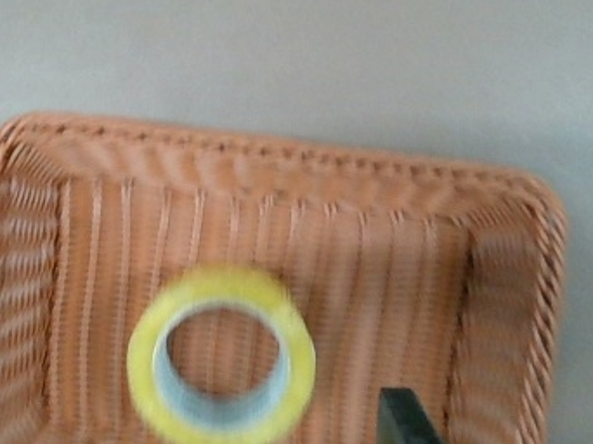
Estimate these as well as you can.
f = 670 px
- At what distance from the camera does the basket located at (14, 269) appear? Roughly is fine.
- ~41 cm
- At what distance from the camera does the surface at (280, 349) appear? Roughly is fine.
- ~46 cm
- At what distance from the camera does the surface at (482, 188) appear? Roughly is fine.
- ~40 cm
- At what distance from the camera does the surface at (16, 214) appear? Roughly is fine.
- ~40 cm
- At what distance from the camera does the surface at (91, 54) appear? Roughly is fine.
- ~44 cm
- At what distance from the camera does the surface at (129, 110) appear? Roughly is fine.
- ~44 cm
